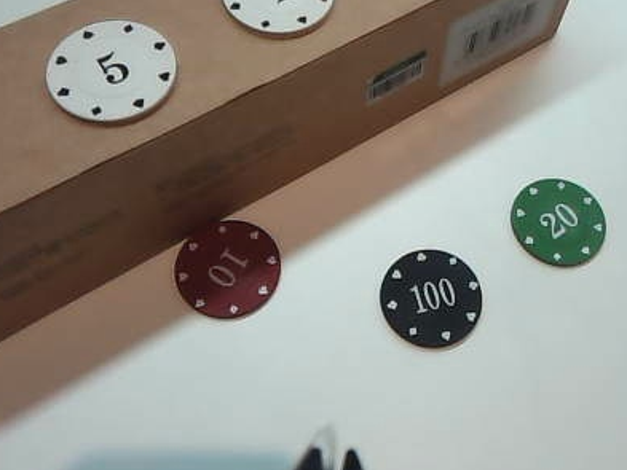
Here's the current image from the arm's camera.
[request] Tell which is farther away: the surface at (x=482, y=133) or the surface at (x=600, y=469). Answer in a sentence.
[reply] In this photo, of the surface at (x=482, y=133) and the surface at (x=600, y=469), the more distant one is the surface at (x=482, y=133).
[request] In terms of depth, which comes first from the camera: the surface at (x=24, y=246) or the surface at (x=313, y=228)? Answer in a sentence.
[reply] Comparing how far the surface at (x=24, y=246) and the surface at (x=313, y=228) are from the camera, the nearer is the surface at (x=24, y=246).
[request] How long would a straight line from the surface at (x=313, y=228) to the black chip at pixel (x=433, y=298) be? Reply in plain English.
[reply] Straight-line distance, the surface at (x=313, y=228) to the black chip at pixel (x=433, y=298): 5.4 cm.
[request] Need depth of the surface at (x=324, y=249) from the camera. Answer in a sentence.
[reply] Relative to the camera, the surface at (x=324, y=249) sits at a depth of 28.0 cm.
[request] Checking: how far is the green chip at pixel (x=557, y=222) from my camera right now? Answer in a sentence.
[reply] From the viewpoint of this photo, the green chip at pixel (x=557, y=222) is 28.3 cm away.
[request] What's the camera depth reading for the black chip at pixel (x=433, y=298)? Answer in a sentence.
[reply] The black chip at pixel (x=433, y=298) appears at a camera distance of 27.0 cm.
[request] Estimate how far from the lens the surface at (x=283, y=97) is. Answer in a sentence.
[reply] The surface at (x=283, y=97) lies at roughly 24.4 cm from the camera.
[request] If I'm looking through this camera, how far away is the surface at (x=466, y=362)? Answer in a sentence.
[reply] Measured from the camera, the surface at (x=466, y=362) is 26.1 cm away.
